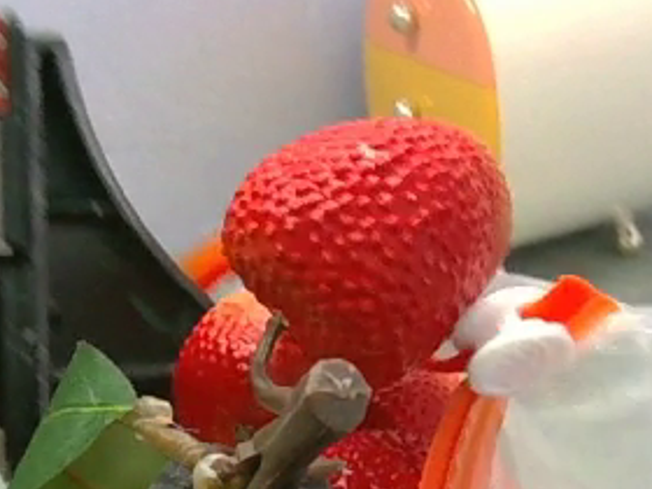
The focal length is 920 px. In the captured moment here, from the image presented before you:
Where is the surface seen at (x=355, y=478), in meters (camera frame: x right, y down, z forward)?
(0.004, 0.035, 0.136)

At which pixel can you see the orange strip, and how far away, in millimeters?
[459, 485], 131 millimeters

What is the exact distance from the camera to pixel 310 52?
85.5cm

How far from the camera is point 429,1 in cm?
68.0

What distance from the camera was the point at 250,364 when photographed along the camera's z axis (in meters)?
0.143

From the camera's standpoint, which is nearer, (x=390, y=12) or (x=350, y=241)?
(x=350, y=241)

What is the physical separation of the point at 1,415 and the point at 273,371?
0.075 m

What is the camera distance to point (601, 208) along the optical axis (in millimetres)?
725

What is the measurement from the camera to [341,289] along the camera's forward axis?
0.129m

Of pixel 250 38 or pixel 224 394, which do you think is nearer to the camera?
pixel 224 394

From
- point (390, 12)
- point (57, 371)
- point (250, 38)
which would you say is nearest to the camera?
point (57, 371)

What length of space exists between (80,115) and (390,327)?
104mm

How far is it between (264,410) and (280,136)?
73.1 cm

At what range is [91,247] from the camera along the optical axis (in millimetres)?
209

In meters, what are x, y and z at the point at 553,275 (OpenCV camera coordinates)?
(0.182, 0.027, 0.747)

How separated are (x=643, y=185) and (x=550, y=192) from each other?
0.091 meters

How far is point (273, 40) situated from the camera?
32.62 inches

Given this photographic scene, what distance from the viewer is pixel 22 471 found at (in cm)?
12.9
